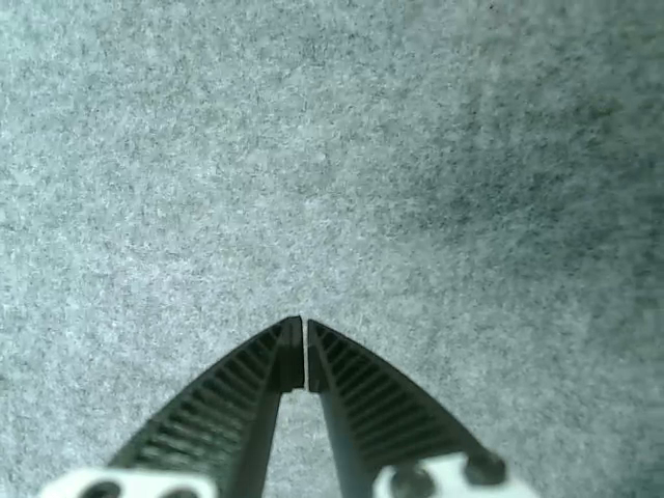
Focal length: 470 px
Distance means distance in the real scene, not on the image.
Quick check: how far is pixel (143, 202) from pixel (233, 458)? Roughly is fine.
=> 16 cm
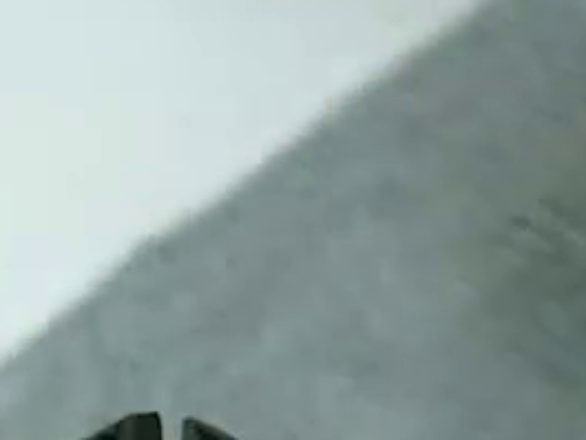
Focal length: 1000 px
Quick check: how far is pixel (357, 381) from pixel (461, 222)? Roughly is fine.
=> 6 cm
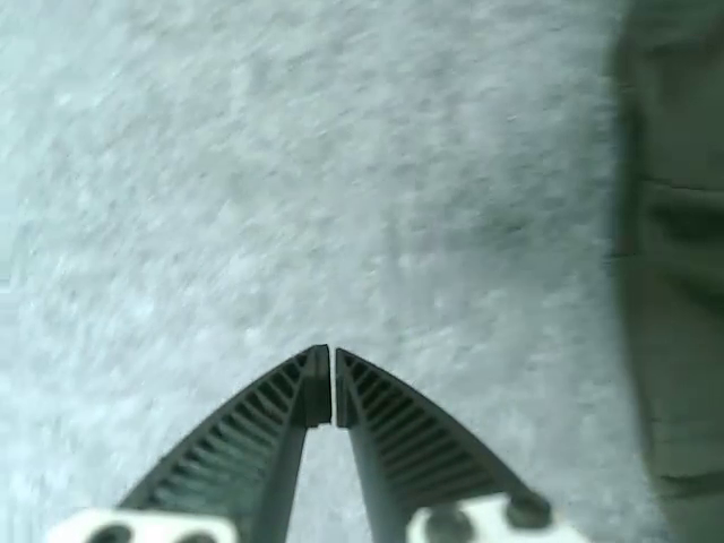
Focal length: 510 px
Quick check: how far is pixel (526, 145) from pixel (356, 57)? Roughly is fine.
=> 7 cm
